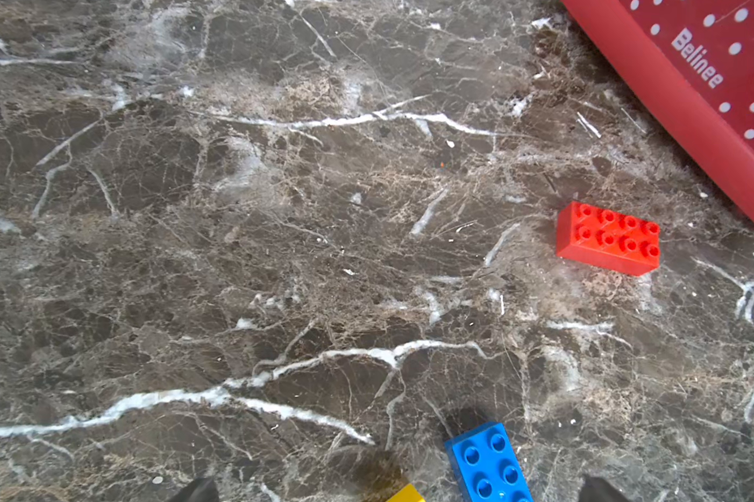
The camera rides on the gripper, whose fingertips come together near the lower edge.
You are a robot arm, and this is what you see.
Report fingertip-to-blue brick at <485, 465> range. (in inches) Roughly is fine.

5

